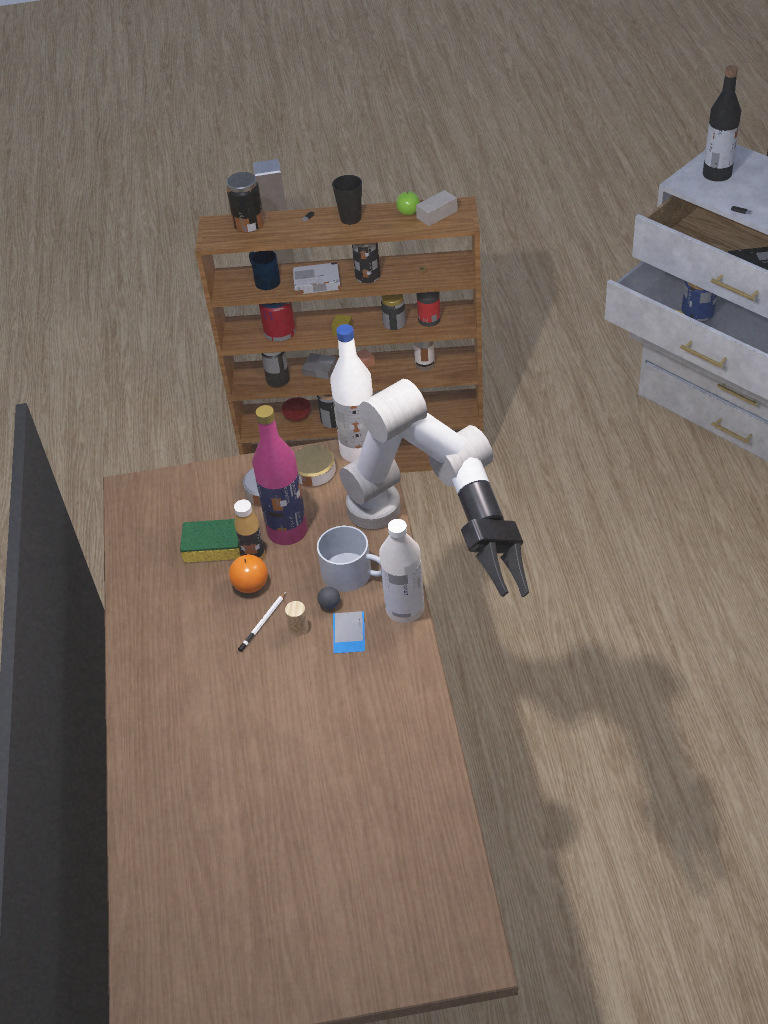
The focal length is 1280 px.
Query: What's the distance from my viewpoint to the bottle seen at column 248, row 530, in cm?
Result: 225 centimeters
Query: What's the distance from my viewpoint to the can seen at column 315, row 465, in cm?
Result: 243 centimeters
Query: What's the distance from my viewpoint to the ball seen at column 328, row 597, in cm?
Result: 221 centimeters
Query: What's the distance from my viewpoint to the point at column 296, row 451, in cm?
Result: 246 centimeters
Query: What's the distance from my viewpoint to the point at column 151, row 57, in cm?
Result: 559 centimeters
